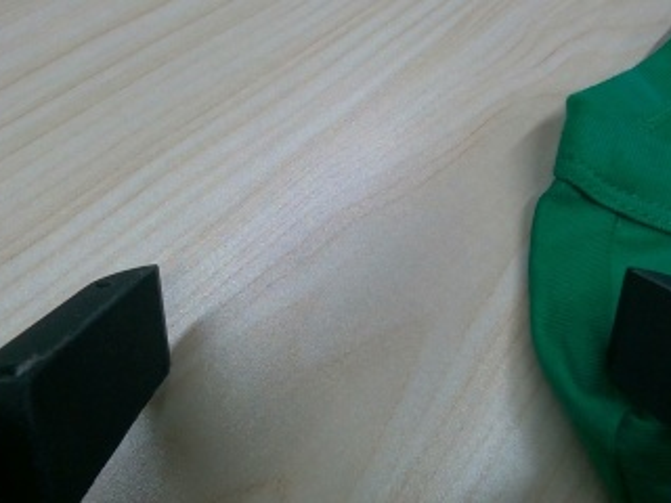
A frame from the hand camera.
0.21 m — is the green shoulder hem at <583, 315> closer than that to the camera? yes
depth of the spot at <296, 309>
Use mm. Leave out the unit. 102
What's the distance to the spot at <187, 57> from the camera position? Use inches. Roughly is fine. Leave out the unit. 6
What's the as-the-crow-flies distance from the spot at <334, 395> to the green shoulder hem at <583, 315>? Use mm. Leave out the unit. 52
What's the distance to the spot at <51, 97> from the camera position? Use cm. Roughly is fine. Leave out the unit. 13
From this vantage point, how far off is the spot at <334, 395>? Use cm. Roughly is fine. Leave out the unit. 9
